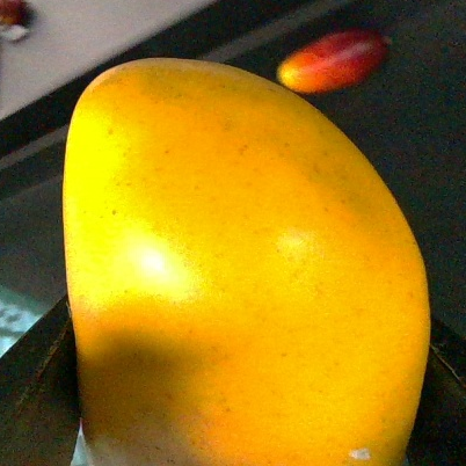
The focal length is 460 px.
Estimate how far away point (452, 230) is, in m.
0.437
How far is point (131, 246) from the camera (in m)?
0.067
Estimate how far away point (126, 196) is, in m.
0.069
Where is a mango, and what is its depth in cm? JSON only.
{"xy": [244, 257], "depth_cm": 6.3}
